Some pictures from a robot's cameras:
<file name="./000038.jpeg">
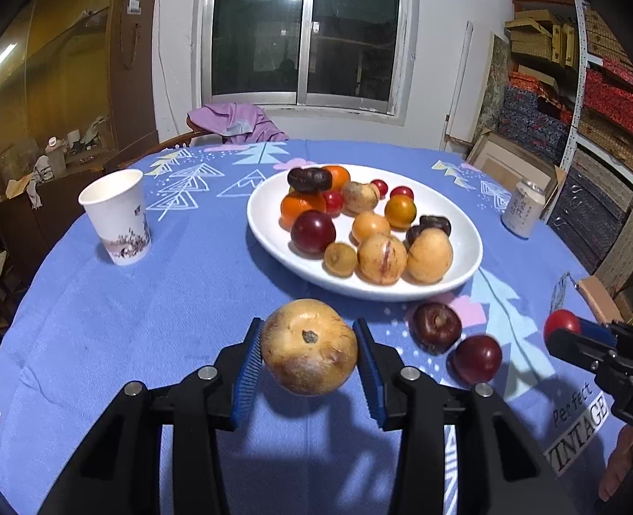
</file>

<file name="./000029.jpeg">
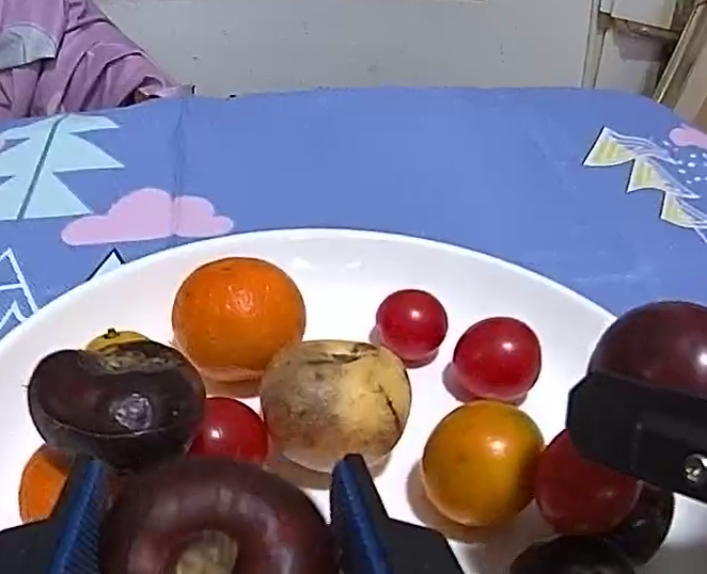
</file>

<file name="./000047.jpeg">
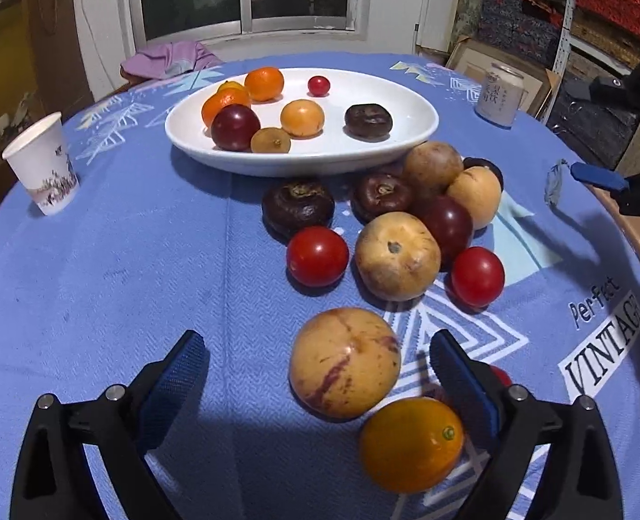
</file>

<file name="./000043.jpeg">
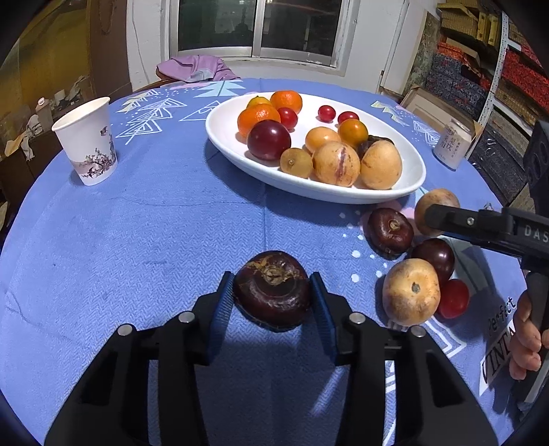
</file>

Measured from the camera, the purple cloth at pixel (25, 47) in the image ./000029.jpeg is 32.1 inches away.
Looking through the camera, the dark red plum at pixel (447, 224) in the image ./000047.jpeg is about 5.6 inches away.
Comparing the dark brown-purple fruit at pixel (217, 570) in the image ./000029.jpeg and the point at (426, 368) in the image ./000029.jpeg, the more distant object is the point at (426, 368) in the image ./000029.jpeg.
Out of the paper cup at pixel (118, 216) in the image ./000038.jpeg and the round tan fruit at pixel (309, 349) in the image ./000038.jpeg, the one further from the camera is the paper cup.
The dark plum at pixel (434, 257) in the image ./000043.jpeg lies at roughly 4.6 inches from the camera.
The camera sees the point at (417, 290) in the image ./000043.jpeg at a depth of 4.0 inches.
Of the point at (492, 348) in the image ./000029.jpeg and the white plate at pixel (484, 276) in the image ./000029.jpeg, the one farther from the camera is the white plate at pixel (484, 276) in the image ./000029.jpeg.
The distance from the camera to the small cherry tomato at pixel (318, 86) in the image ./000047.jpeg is 11.7 inches.
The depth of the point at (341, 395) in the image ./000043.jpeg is 3.4 inches.
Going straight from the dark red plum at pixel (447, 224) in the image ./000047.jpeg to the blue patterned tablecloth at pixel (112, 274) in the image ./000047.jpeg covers 8.0 inches.
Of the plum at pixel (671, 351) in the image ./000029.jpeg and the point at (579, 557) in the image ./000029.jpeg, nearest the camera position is the plum at pixel (671, 351) in the image ./000029.jpeg.
